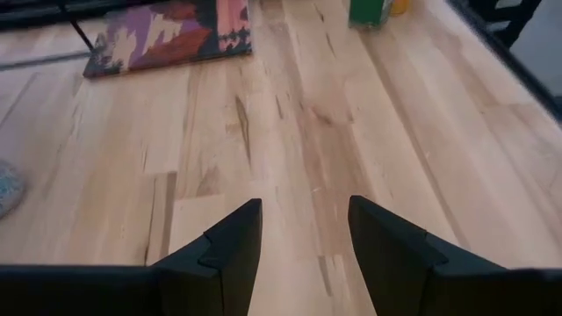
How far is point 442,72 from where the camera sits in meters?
0.318

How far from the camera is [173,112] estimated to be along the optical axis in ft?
1.030

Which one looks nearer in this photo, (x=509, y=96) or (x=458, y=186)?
(x=458, y=186)

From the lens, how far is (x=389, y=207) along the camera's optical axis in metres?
0.231

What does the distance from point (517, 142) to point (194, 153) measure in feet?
0.992

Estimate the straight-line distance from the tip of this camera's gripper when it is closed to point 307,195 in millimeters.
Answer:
135

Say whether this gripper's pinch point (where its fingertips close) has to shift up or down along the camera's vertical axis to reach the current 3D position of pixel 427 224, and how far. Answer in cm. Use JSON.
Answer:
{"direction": "down", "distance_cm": 3.0}

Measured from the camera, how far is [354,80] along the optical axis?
32.1cm

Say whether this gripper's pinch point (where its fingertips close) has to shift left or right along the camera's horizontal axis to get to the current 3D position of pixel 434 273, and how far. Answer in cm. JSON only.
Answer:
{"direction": "right", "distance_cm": 2.0}

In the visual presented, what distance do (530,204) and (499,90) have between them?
133 mm

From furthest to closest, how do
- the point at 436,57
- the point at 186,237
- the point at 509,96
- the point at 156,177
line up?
the point at 436,57, the point at 509,96, the point at 156,177, the point at 186,237

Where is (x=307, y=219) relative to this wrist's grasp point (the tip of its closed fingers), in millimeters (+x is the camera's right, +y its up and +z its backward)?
(10, -28, -122)

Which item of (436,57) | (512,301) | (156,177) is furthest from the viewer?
(436,57)

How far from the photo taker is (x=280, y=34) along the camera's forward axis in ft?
1.260

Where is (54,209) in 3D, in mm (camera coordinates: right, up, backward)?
(-208, -44, -255)

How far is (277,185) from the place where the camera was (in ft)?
0.824

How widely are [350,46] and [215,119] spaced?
0.636ft

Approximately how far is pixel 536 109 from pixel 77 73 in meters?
0.532

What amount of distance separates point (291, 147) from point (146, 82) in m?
0.210

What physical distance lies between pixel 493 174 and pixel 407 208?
0.277 feet

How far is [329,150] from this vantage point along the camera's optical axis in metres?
0.269

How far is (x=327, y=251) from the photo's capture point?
21.5cm

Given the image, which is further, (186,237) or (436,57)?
(436,57)

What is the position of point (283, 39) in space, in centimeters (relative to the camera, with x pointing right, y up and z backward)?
(0.0, 16.2, -37.7)

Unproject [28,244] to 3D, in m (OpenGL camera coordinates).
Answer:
(-0.215, -0.070, -0.237)

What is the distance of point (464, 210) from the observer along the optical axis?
0.225m

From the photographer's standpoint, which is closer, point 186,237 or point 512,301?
point 512,301
